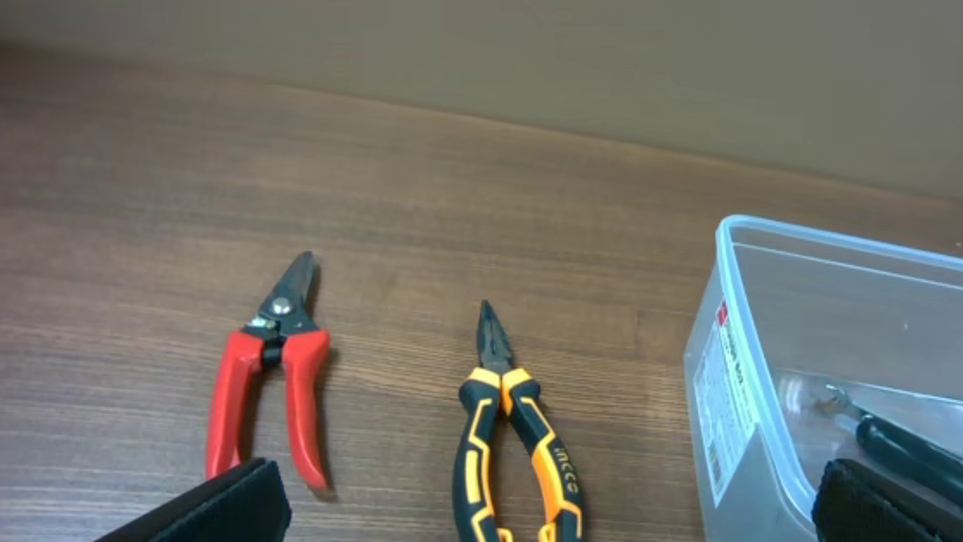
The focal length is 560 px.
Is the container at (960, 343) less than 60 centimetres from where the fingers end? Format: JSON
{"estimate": true}
